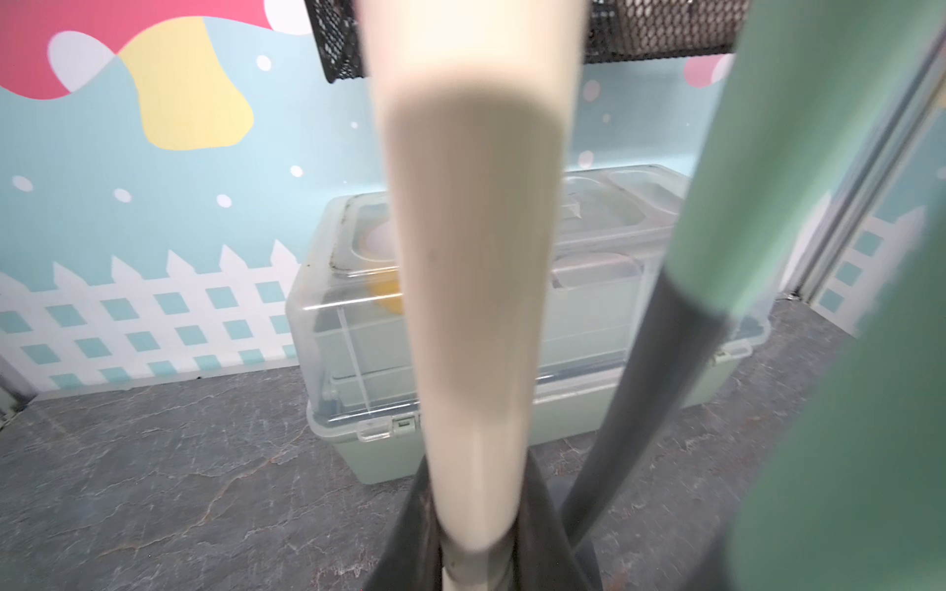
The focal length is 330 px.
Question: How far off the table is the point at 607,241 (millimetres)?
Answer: 215mm

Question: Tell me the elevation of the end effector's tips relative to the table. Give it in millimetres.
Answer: 236mm

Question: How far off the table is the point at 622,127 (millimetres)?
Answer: 251mm

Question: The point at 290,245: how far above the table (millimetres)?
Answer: 146mm

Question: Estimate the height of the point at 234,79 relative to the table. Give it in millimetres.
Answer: 314mm

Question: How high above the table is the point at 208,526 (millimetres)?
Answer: 0mm

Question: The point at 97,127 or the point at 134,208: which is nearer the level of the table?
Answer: the point at 134,208

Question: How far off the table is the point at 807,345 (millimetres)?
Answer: 0mm

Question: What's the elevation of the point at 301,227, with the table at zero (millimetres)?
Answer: 168mm

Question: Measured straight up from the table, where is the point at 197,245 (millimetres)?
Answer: 157mm

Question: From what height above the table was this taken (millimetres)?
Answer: 331mm

